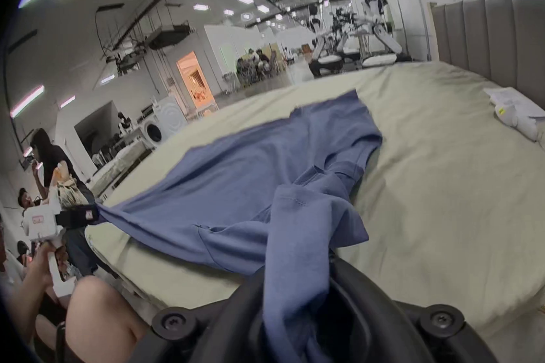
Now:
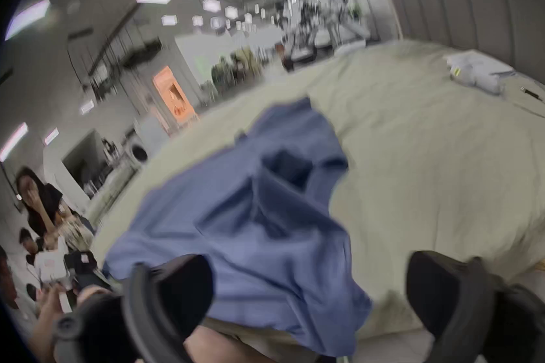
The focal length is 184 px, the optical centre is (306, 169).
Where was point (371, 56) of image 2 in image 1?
[410, 76]
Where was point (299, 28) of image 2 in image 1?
[329, 33]
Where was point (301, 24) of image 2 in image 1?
[332, 29]
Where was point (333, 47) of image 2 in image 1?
[362, 57]
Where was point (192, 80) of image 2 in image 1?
[216, 69]
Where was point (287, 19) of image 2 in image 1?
[319, 23]
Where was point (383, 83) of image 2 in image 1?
[428, 108]
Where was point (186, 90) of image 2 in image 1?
[209, 77]
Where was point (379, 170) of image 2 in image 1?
[437, 208]
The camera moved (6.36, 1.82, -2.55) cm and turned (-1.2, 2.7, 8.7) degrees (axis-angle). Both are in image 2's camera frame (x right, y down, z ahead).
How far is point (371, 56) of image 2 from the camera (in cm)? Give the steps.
Match in image 1: (410, 76)
Lens distortion: too large to triangulate
Depth ≈ 68.7 cm
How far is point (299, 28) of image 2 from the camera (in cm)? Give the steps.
Match in image 1: (329, 33)
Lens distortion: too large to triangulate
Depth ≈ 322.5 cm
